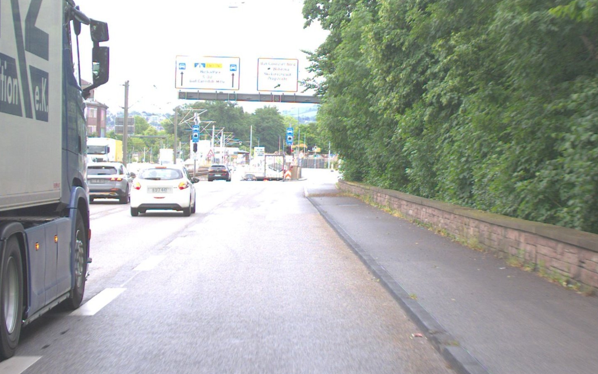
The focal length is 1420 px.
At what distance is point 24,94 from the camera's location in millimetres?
10628

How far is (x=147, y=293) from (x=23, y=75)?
6.11 meters

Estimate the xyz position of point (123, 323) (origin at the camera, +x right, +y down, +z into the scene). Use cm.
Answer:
(-165, 127, 1338)

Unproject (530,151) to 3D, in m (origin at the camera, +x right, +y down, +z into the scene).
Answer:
(3.87, -0.59, 23.90)

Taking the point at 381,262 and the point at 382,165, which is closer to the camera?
the point at 381,262

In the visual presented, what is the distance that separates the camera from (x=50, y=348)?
11.6 metres

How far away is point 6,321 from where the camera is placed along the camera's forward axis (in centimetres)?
1053

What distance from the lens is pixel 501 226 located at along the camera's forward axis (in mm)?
22752

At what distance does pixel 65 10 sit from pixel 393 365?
16.4ft

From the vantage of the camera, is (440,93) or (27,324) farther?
(440,93)

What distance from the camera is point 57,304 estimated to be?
12.4 metres

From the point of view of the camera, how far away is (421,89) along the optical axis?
1341 inches

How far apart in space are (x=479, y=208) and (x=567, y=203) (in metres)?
3.56

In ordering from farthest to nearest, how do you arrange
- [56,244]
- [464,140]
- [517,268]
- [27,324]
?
[464,140] > [517,268] > [56,244] > [27,324]

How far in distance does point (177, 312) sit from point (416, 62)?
2072 cm

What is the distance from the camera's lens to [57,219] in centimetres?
1320

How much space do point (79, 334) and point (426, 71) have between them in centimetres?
2270

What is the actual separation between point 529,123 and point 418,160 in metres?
24.2

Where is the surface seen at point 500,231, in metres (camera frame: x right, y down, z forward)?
(3.20, 0.70, 22.67)

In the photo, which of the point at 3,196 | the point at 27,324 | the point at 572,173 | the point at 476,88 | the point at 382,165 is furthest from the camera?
the point at 382,165

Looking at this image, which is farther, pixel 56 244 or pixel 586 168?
pixel 586 168

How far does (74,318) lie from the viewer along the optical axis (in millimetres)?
13681

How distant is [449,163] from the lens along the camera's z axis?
35145mm
